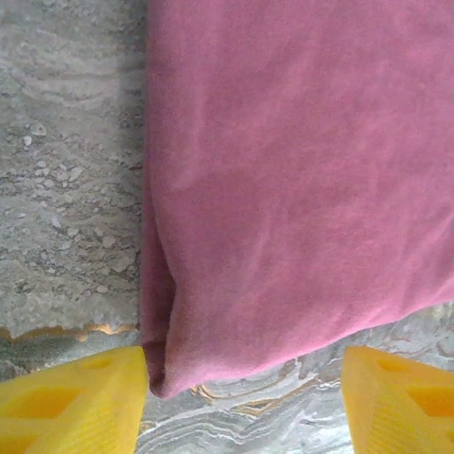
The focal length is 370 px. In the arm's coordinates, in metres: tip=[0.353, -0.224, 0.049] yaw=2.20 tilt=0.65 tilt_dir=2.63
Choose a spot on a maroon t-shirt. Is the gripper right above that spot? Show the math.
Maroon t-shirt: pixel (338, 189)
Spot straight below the gripper: (213, 343)
Error right in the image ≈ 0.051 m
Error up in the image ≈ 0.041 m
Image right, in the arm's axes = (cos(yaw), sin(yaw)) = (cos(2.20), sin(2.20)) = (-0.589, 0.808)
Image up, in the arm's axes = (-sin(yaw), cos(yaw)) = (-0.808, -0.589)
Move = error right × image right + error up × image up = 0.051 × (-0.589, 0.808) + 0.041 × (-0.808, -0.589) = (-0.063, 0.017) m
New position = tip + move = (0.353, -0.224) + (-0.063, 0.017) = (0.290, -0.207) m
Length of the move = √((-0.063)² + 0.017²) = 0.065 m
Lined up (within 0.02 m)? 0.065 ≥ 0.02, so no
